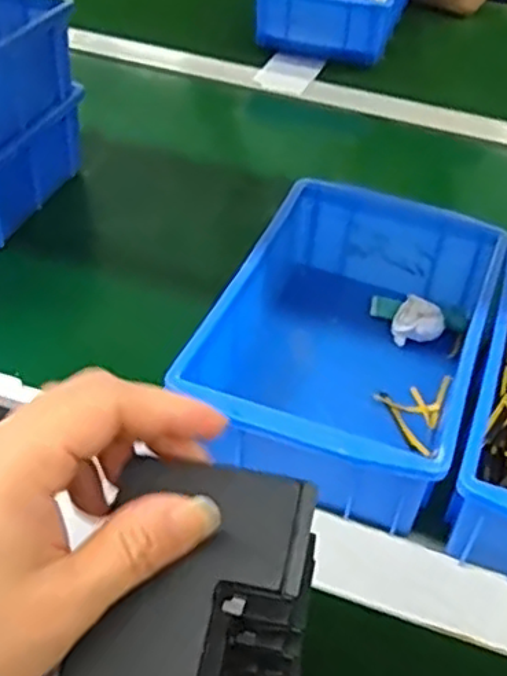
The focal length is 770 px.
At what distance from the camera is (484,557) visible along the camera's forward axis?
0.35 m

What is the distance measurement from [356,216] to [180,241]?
0.20 meters

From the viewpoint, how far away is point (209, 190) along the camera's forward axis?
0.64m

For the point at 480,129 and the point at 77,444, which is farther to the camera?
the point at 480,129

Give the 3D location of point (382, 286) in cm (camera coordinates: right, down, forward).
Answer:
(8.5, -3.4, 51.1)

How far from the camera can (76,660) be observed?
0.764 feet

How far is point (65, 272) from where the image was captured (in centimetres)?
63.3

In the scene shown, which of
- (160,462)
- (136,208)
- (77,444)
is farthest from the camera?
(136,208)

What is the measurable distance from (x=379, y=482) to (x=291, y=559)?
118mm

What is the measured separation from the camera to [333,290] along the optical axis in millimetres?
504

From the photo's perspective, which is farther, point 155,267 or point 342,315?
point 155,267

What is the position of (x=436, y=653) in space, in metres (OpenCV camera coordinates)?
(0.080, 0.138, 0.331)

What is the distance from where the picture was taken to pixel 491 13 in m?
0.88

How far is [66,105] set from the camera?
1.828ft

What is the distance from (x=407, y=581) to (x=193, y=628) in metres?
0.15

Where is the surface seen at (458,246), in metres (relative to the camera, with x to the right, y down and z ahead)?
(0.127, -0.056, 0.478)

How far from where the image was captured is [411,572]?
0.36m

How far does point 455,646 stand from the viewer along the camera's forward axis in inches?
13.13

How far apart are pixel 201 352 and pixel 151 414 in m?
0.14

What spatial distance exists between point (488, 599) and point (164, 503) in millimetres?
191

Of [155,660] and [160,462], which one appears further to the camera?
[160,462]

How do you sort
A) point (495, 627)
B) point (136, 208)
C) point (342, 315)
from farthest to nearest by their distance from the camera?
point (136, 208), point (342, 315), point (495, 627)

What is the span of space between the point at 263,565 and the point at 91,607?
0.183 feet
